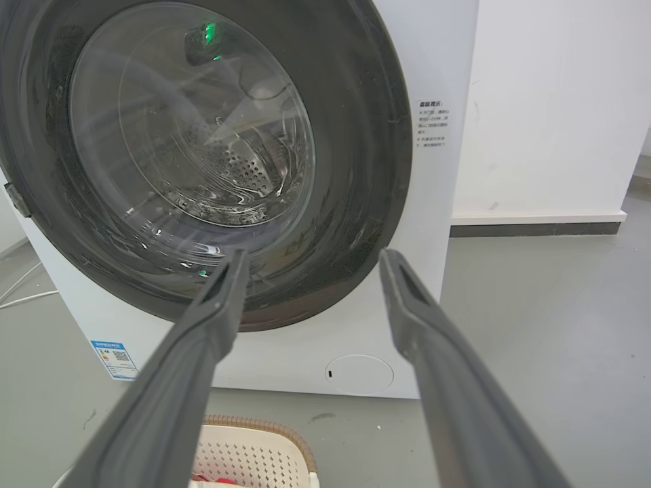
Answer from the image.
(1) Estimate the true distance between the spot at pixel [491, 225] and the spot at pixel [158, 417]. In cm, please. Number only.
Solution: 112.7
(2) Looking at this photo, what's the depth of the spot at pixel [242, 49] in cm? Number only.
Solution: 33.9
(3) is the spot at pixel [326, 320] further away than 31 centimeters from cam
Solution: yes
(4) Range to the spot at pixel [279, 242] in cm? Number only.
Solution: 43.3
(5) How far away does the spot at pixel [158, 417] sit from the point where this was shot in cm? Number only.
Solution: 6.4
